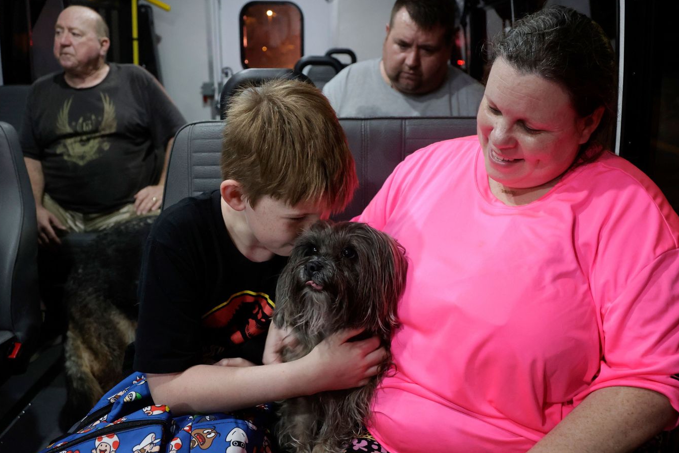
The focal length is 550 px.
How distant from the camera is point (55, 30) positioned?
11.4ft

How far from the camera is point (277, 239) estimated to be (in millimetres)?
1300

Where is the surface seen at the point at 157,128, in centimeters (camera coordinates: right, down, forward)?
(-106, -57, 324)

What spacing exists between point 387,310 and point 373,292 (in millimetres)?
65

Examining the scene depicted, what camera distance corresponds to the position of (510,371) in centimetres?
106

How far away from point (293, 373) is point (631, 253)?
2.43ft

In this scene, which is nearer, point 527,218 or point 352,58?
point 527,218

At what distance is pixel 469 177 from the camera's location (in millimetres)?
1275

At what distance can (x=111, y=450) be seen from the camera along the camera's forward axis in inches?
42.2

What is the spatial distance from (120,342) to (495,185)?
1.67 meters

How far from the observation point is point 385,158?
1852mm

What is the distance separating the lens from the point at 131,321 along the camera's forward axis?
2225mm

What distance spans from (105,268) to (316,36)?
5440 mm

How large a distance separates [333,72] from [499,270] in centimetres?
421

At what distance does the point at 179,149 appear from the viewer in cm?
184

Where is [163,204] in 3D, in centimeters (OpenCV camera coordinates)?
(-59, -7, 186)

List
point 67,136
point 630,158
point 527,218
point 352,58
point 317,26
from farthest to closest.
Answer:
1. point 317,26
2. point 352,58
3. point 67,136
4. point 630,158
5. point 527,218

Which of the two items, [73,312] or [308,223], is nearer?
[308,223]

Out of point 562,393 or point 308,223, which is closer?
point 562,393

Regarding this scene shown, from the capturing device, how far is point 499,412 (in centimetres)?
112

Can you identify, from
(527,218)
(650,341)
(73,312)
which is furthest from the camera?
(73,312)

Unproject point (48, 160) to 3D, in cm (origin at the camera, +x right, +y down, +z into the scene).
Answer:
(-166, -38, 316)

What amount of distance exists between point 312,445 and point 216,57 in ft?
21.2
